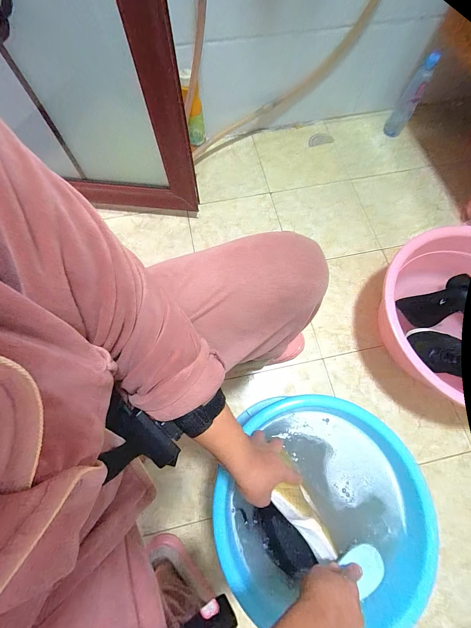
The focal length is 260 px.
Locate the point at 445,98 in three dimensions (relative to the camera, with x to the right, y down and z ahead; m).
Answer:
(0.733, -0.750, 0.889)

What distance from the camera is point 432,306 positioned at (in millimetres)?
751

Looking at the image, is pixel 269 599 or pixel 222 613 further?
pixel 269 599

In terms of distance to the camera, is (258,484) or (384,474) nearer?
(258,484)

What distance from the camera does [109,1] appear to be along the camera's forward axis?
43.4cm

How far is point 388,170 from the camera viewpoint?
96.9 cm

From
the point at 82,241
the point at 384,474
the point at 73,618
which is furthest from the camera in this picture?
the point at 384,474

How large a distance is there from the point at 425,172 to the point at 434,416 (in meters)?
0.893

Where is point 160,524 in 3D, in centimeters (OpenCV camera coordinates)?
(-17.6, 49.6, 60.1)

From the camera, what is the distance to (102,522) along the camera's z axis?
298 mm

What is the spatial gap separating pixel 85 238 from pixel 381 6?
43.82 inches

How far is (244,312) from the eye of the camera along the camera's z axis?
28.6 centimetres

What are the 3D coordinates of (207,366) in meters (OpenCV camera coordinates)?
(-0.030, 0.057, 0.277)

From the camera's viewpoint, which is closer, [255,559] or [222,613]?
[222,613]

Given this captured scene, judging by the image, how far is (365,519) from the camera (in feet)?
1.449

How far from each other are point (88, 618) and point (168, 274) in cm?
34.7

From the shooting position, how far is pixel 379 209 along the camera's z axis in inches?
35.57

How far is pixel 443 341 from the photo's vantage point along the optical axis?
64.5cm

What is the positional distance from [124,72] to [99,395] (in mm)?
682

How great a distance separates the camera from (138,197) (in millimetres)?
833

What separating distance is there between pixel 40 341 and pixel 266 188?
37.39 inches

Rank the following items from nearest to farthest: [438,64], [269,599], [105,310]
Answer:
[105,310], [269,599], [438,64]

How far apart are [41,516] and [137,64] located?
28.21 inches
